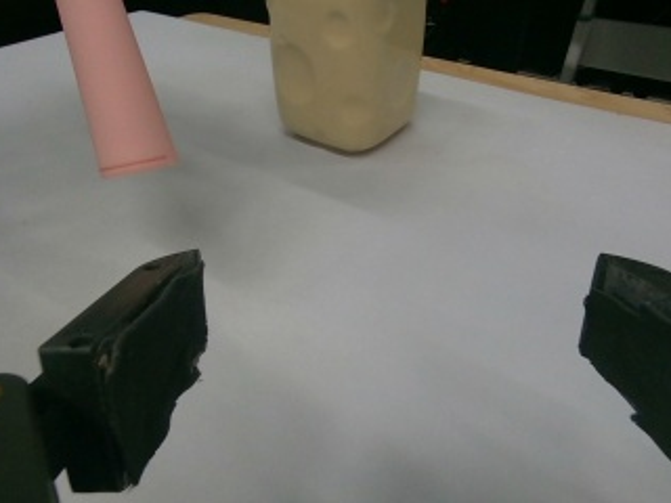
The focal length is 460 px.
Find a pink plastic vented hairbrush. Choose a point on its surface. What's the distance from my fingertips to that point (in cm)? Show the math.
Where the fingertips would meet: pixel (383, 277), depth ~ 11.2 cm
Pink plastic vented hairbrush: pixel (126, 122), depth ~ 17.4 cm
Forward = object depth - fingertip depth = 17.4 - 11.2 = 6.2 cm
Right of the fingertips ~ -9.3 cm
Down from the fingertips ~ -5.6 cm
Straight-line distance = sqrt(forward**2 + right**2 + down**2) = sqrt(6.2**2 + (-9.3)**2 + (-5.6)**2) = 12.5 cm
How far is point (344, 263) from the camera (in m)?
0.231
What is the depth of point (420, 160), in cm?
30.7
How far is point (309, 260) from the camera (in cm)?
23.2
